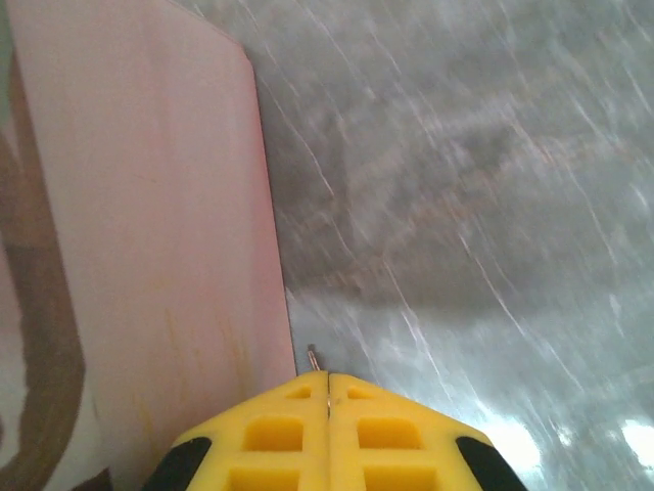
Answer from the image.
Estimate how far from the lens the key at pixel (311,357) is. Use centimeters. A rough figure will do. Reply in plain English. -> The distance from the camera to the key at pixel (311,357) is 12cm.
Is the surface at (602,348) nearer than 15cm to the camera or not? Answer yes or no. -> yes
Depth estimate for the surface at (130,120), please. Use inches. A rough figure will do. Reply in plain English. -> The distance between the lens and the surface at (130,120) is 3in.
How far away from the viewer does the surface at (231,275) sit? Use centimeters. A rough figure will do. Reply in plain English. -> The distance from the camera to the surface at (231,275) is 9cm.
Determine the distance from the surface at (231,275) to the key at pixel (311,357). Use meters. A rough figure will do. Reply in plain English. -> The key at pixel (311,357) lies at a distance from the surface at (231,275) of about 0.04m.
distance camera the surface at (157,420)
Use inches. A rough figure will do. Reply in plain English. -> From the lens, the surface at (157,420) is about 3in away.
